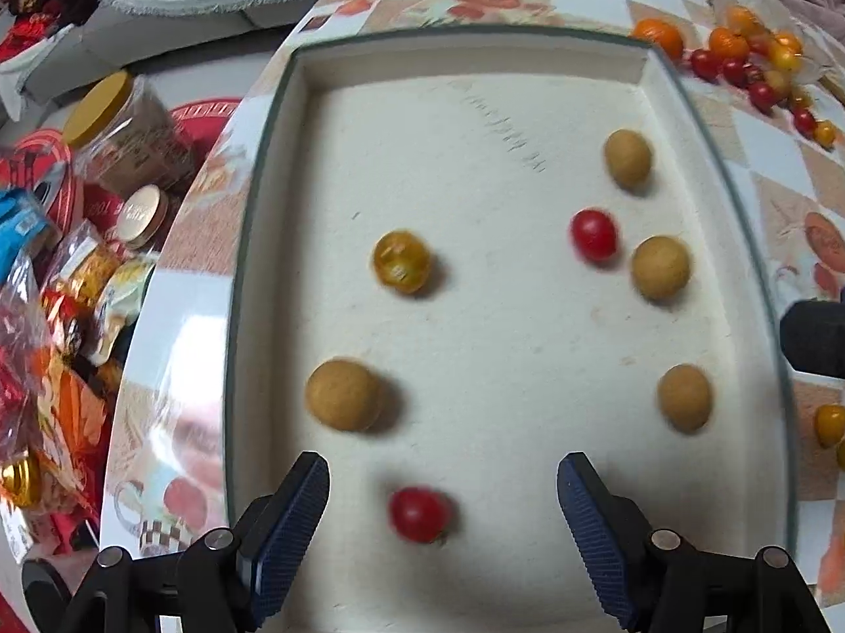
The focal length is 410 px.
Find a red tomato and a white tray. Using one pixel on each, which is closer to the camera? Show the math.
Red tomato: pixel (418, 512), depth ≈ 12.6 cm
White tray: pixel (465, 139), depth ≈ 17.9 cm
Depths: 12.6 < 17.9
Answer: red tomato
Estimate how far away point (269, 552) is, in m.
0.071
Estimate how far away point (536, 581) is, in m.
0.133
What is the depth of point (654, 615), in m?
0.053
